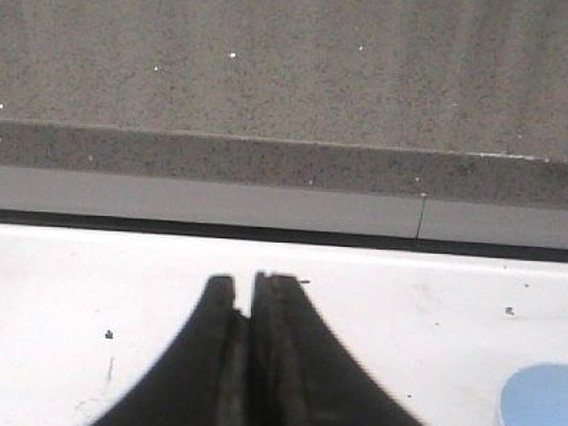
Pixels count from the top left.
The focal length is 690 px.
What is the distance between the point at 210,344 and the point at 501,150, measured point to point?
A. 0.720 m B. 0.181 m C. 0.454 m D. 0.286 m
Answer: C
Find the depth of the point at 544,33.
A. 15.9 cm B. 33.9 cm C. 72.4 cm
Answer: C
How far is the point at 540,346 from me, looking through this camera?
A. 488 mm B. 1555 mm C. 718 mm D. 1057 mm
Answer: A
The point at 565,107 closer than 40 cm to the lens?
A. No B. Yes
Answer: A
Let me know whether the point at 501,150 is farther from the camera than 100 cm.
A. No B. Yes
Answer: A
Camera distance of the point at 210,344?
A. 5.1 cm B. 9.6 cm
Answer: B
